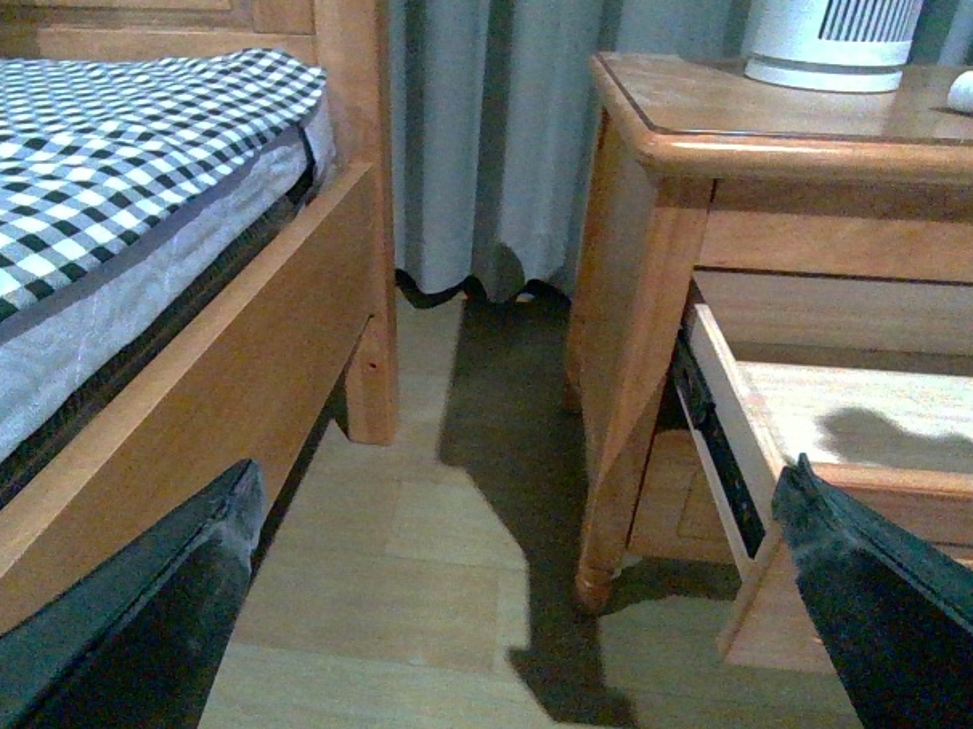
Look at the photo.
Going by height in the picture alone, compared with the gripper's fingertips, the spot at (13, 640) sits lower.
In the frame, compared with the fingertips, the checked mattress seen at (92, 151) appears higher.
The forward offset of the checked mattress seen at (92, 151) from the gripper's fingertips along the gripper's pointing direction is 0.269 meters.
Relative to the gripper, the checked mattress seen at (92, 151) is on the left.
